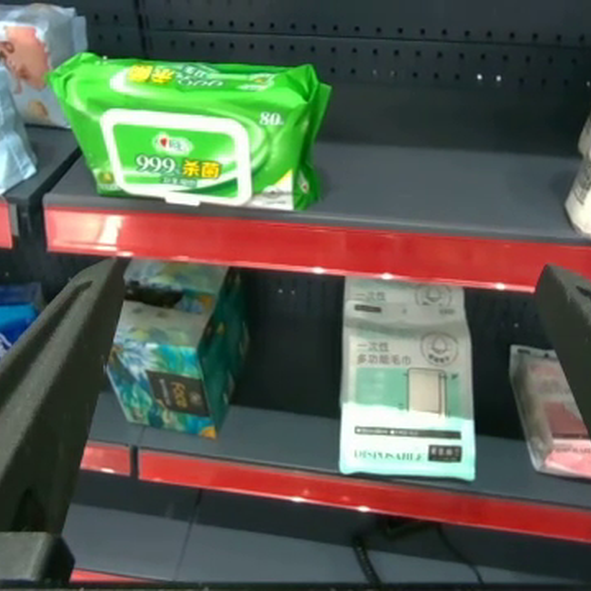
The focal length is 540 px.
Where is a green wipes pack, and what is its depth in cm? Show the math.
Location: (192, 130)
Opposite edges: (73, 125), (314, 139)
Size in pixels = sqrt((314 - 73)^2 + (139 - 125)^2) = 241 px
True size ≈ 18.1 cm
Depth = focal length * true size / size in pixels = 540 * 18.1 / 241 = 40.6 cm
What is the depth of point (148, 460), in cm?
69.9
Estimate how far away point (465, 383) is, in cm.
69.9
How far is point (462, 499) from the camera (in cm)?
67.4
